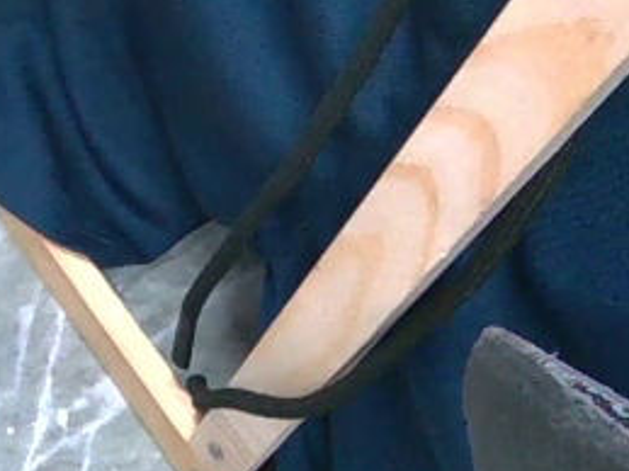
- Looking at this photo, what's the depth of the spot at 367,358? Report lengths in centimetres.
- Around 27.9cm.
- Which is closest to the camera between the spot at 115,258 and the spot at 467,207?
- The spot at 467,207.
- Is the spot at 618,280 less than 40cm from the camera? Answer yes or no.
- yes
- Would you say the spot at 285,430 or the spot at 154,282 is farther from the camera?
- The spot at 154,282, I'd say.
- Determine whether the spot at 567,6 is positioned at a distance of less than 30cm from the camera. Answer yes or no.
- yes
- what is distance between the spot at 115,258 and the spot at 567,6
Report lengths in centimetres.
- roughly 25.6cm
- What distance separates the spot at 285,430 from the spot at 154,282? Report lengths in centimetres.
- My estimate is 12.6cm.
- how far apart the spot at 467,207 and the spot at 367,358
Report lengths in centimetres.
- My estimate is 6.5cm.
